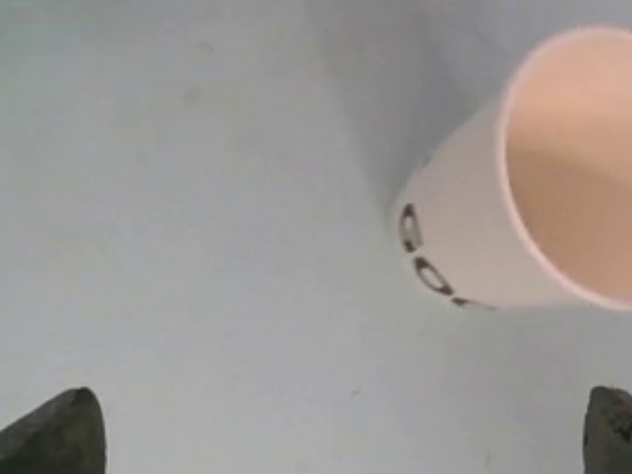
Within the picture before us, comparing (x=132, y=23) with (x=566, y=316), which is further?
(x=566, y=316)

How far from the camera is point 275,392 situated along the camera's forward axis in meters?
0.349

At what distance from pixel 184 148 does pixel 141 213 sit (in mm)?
29

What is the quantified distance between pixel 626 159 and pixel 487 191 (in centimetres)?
7.0

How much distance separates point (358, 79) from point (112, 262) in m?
0.122

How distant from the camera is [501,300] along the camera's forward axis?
1.108 ft

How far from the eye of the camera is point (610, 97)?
0.313 meters

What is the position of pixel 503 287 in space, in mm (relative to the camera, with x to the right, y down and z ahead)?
(63, 17, 318)

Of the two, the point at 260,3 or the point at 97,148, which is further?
the point at 260,3

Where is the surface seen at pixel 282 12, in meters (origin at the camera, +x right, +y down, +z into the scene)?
(-0.012, -0.087, 0.380)

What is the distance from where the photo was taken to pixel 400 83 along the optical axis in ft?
1.279

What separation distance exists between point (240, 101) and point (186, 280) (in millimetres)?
72

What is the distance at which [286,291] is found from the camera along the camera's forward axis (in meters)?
0.357

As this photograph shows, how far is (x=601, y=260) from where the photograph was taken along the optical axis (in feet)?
1.076

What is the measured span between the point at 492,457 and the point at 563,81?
5.91 inches

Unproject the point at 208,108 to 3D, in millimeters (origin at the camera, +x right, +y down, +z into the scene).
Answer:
(-39, -47, 362)

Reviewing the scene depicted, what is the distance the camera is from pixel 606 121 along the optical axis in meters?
0.322

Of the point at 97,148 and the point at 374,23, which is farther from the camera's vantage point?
the point at 374,23

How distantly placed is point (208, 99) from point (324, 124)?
0.151 ft

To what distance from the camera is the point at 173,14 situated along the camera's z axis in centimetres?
36.5

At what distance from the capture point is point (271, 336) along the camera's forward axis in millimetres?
353
